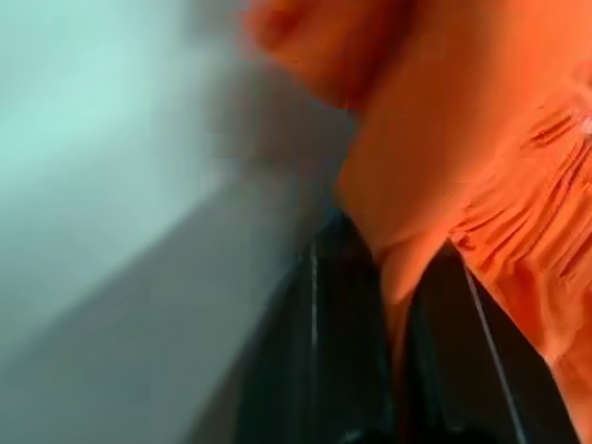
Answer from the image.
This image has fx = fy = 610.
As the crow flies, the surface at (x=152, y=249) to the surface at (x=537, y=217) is 7 cm.
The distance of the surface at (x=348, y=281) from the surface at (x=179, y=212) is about 3 cm.
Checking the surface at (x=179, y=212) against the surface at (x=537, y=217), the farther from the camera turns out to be the surface at (x=537, y=217).
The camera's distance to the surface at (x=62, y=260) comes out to 7 cm.
